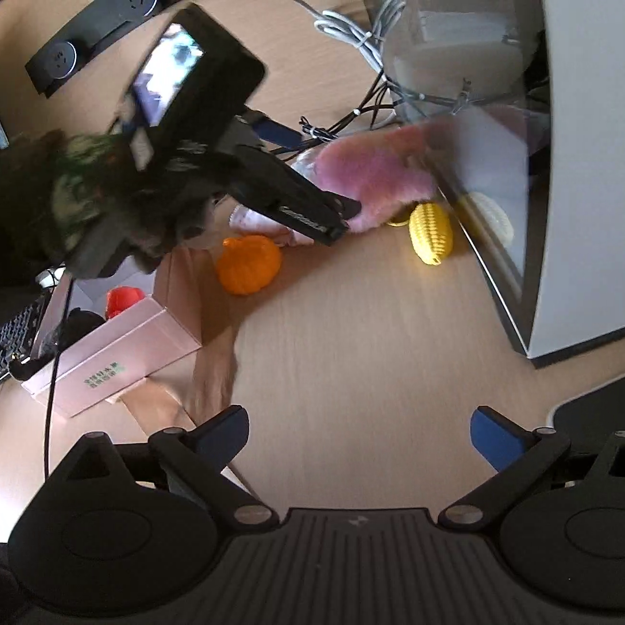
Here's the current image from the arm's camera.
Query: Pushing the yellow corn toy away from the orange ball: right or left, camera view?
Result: Right
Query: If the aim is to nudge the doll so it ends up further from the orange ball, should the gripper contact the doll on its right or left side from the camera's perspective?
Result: Left
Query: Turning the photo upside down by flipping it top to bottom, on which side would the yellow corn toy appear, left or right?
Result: Right
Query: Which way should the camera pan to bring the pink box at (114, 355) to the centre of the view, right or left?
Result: Left
